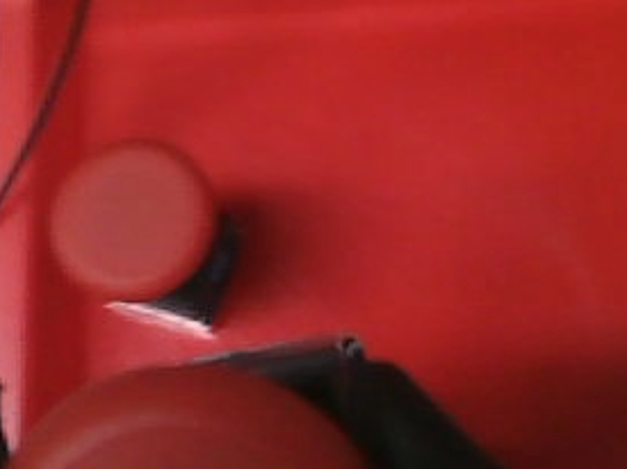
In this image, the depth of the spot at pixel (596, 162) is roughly 34 cm.
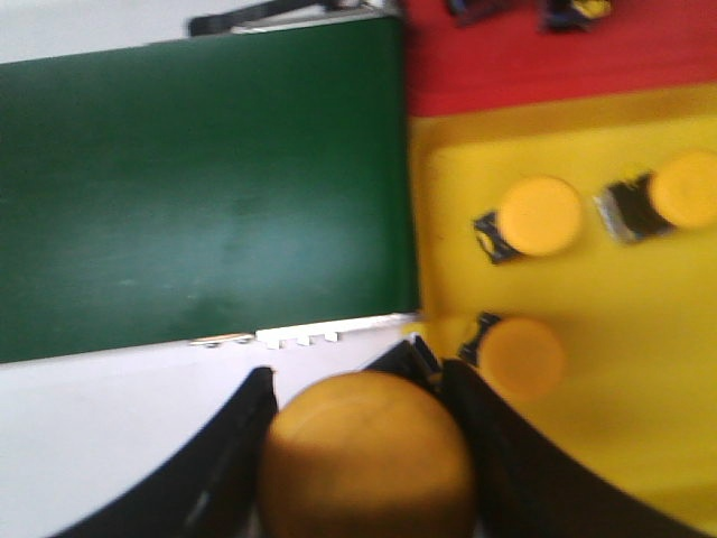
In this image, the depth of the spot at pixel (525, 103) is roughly 30 cm.
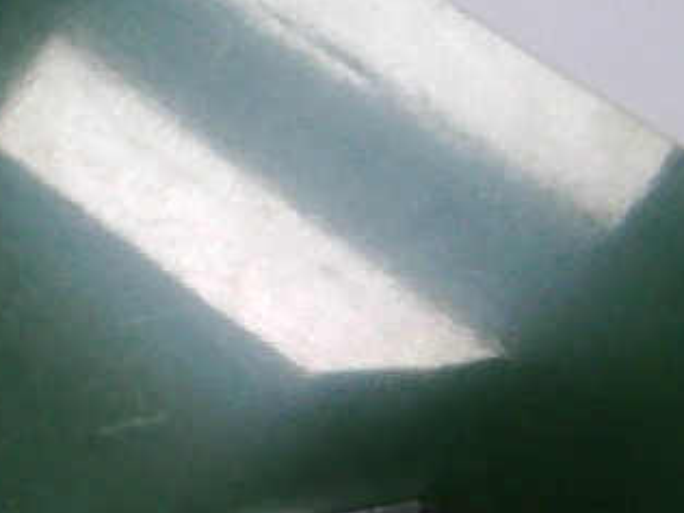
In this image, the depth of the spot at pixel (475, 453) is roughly 16 cm.
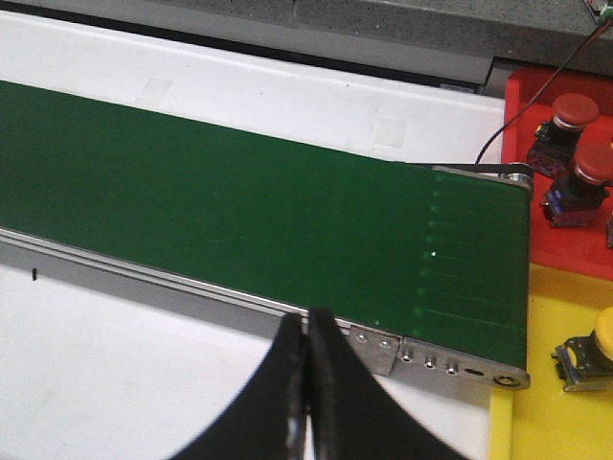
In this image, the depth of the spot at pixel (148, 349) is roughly 37 cm.
